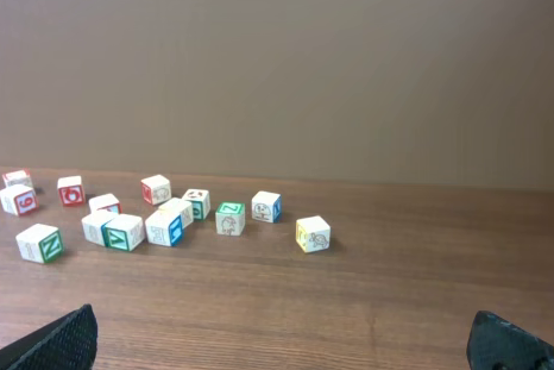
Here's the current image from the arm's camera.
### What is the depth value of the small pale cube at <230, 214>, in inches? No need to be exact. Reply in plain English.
The small pale cube at <230, 214> sits about 19 inches away.

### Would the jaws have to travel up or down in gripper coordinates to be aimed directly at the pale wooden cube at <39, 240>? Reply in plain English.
To aim directly at the pale wooden cube at <39, 240>, the end effector must shift, in its own frame, down.

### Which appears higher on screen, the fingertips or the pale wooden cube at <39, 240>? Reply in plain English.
The pale wooden cube at <39, 240> is higher in the picture.

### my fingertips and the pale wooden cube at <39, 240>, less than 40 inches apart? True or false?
True

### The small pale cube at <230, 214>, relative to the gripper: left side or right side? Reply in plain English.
I'm going with left.

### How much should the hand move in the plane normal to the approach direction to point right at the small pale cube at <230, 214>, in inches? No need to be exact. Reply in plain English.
The in-plane displacement from the gripper axis to the small pale cube at <230, 214> amounts to 3 inches to the left and 6 inches down.

